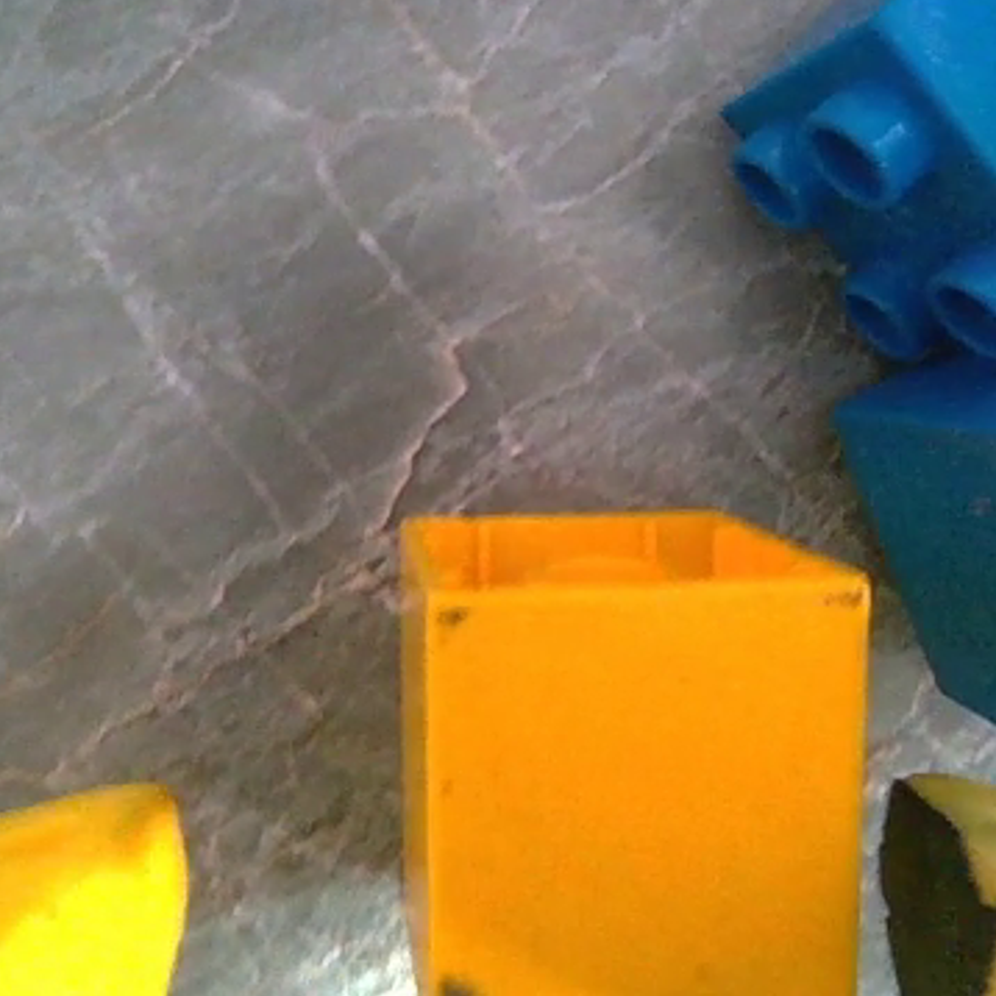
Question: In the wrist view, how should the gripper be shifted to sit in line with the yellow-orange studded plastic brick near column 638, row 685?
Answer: Right by 0.8 cm / up by 2.3 cm.

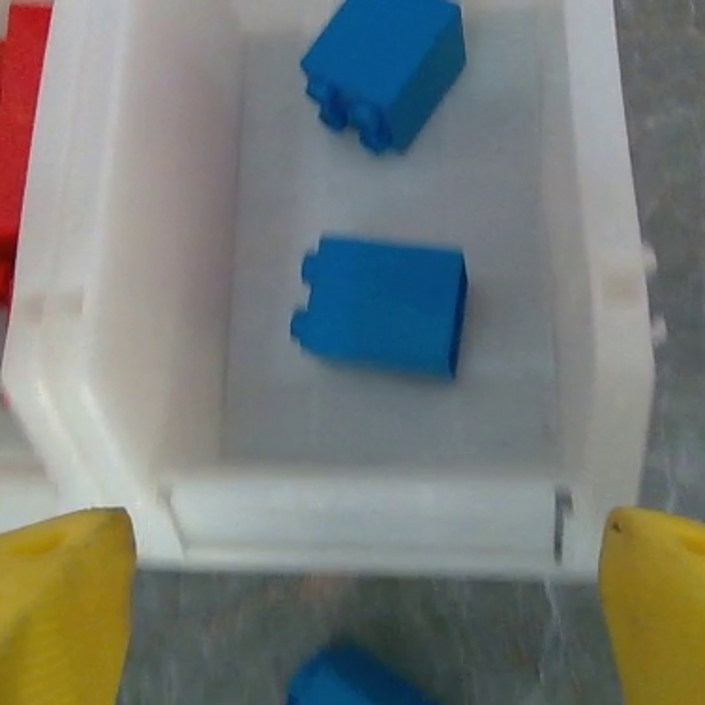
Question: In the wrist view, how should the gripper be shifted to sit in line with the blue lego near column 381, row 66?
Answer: Right by 0.4 cm / up by 3.3 cm.

